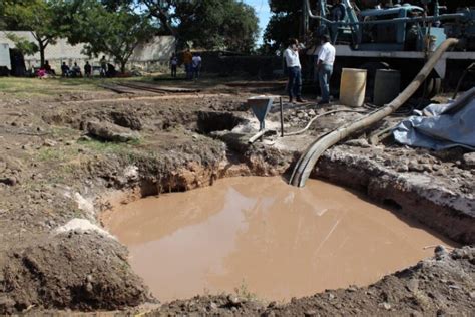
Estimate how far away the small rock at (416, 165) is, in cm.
788.7
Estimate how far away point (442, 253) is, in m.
4.848
